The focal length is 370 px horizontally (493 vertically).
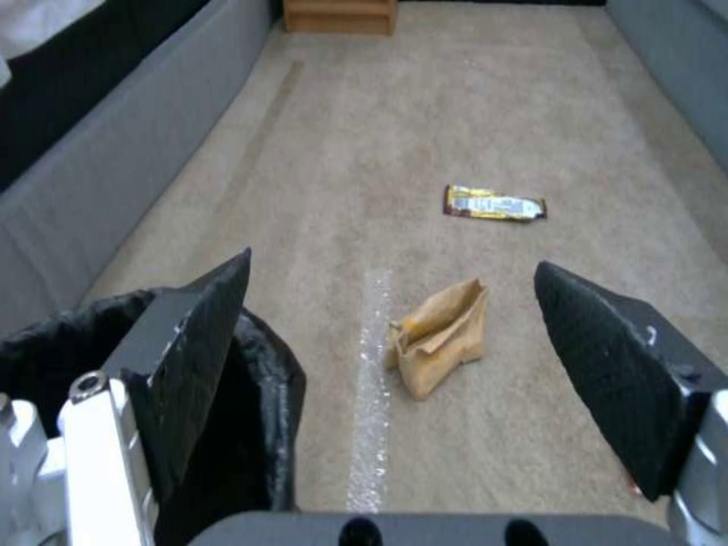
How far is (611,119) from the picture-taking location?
97.8 cm

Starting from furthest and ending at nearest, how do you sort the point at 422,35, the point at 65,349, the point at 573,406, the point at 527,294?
the point at 422,35, the point at 527,294, the point at 573,406, the point at 65,349

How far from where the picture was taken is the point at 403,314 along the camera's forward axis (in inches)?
24.95

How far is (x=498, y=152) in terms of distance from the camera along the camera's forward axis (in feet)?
2.972

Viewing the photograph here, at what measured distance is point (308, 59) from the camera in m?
1.237

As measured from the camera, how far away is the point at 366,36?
1.339 metres

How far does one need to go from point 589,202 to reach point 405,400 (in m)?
0.556

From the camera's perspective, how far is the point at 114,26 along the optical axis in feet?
2.237

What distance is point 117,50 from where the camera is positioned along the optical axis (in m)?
0.694

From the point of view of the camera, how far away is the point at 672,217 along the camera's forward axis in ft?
2.488

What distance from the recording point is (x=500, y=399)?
0.541 m

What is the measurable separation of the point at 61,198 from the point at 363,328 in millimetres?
507

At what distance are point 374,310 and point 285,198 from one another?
314mm

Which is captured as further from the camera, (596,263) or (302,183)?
(302,183)

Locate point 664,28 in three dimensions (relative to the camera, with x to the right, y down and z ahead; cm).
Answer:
(85.9, -51.0, 103.0)

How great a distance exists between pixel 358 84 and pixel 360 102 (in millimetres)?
95

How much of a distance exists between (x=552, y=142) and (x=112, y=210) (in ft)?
3.248

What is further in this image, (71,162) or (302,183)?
(302,183)

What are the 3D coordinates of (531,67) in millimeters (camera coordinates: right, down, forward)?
(544, -484, 1169)

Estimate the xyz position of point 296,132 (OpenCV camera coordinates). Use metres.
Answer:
(-0.173, -0.272, 0.976)

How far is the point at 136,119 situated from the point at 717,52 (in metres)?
1.274

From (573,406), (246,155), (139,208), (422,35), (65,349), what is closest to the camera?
(65,349)
